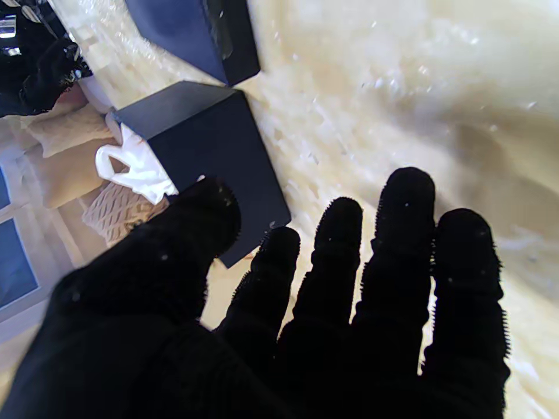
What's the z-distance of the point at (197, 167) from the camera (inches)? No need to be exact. About 8 inches.
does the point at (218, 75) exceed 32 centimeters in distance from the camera No.
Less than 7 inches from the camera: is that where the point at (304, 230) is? No.
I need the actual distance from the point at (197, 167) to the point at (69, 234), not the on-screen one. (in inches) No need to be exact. About 21 inches.
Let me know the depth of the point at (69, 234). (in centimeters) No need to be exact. About 62 centimeters.
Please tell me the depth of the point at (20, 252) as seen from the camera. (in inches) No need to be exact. About 24 inches.
